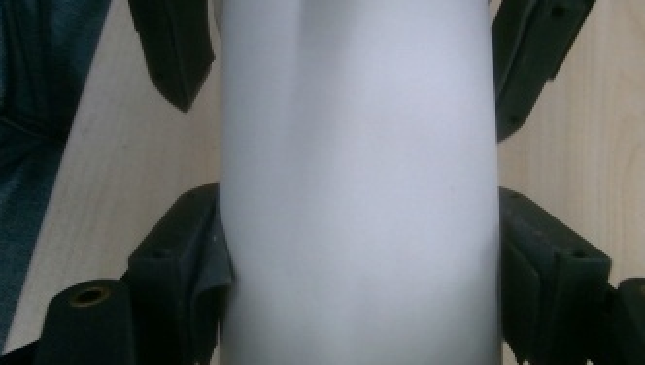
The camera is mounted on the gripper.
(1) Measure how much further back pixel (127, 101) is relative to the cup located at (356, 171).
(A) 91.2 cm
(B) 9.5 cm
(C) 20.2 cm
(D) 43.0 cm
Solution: B
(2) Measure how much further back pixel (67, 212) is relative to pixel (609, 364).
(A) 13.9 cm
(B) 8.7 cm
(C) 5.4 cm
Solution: B
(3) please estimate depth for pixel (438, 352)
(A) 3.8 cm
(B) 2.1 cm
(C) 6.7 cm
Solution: C
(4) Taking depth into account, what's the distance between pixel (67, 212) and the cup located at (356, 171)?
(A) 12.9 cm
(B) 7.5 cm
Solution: A
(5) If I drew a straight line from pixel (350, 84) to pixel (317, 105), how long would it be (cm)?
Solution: 0.6 cm
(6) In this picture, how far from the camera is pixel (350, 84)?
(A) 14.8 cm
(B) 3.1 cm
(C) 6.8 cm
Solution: C
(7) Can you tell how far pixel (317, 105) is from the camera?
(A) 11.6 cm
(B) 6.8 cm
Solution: B
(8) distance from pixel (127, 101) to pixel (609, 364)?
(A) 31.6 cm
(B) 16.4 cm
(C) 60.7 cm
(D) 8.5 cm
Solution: B
